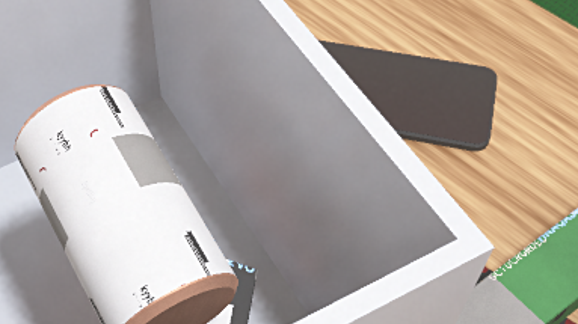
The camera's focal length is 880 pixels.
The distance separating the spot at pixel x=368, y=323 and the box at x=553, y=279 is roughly two hundred forty-three millimetres.
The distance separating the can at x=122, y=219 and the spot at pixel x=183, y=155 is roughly two hundred thirty-nine millimetres.
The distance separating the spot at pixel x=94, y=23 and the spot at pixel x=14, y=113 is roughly eighty-five millimetres.
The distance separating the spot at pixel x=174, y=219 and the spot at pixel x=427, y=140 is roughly two hundred ninety millimetres.
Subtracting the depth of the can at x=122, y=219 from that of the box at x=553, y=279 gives one hundred fifty-nine millimetres.
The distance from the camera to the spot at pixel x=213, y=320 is four hundred forty millimetres.
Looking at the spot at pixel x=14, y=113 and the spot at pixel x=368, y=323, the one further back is the spot at pixel x=14, y=113.
